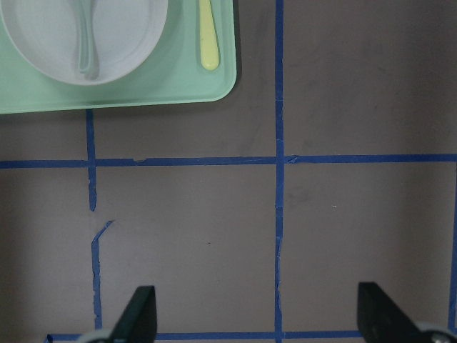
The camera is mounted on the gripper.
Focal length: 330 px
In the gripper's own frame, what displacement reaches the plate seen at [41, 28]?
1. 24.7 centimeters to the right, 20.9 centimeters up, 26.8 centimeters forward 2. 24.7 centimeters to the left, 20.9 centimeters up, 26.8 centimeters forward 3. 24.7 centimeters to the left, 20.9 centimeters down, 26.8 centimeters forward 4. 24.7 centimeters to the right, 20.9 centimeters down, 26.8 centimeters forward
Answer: 2. 24.7 centimeters to the left, 20.9 centimeters up, 26.8 centimeters forward
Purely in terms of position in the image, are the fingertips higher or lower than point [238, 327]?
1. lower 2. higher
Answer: 2. higher
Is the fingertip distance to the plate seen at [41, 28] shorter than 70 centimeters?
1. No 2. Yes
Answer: 2. Yes
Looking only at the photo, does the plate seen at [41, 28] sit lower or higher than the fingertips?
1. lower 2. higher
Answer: 2. higher
